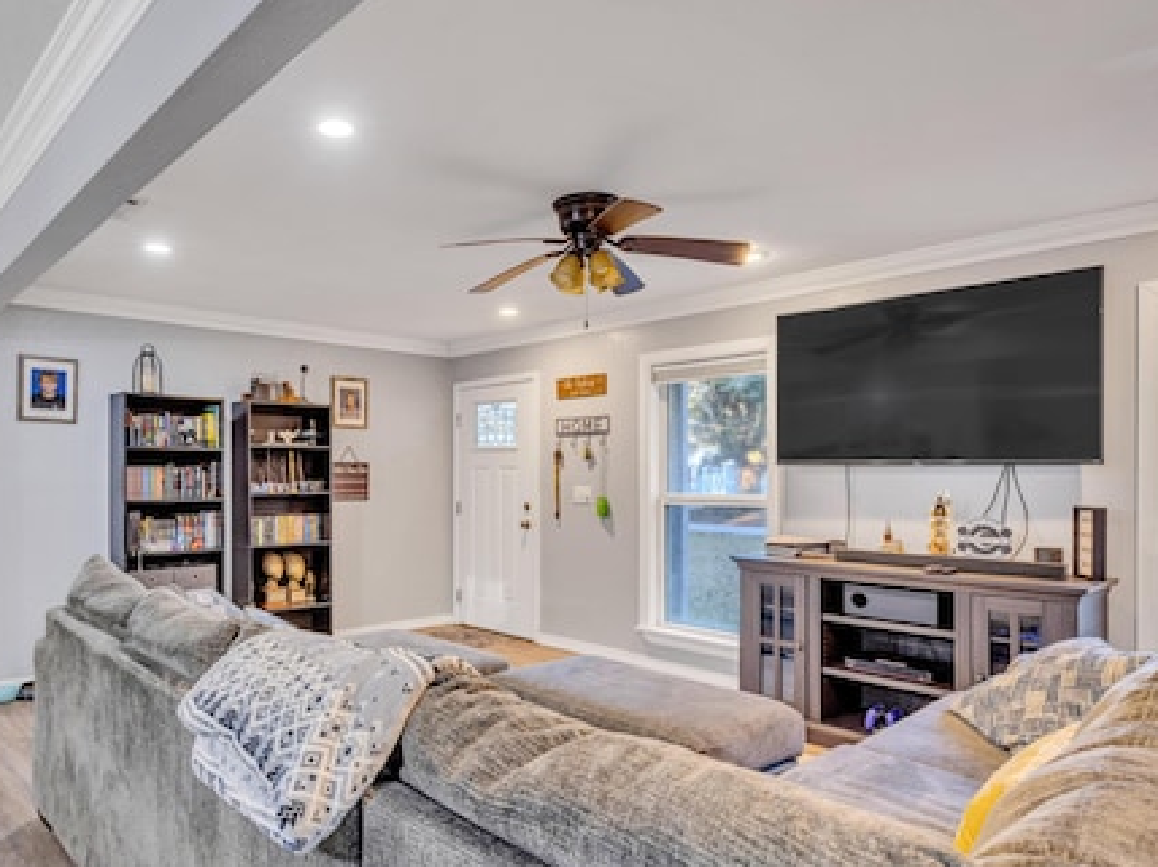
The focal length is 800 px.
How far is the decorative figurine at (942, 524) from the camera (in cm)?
378.3
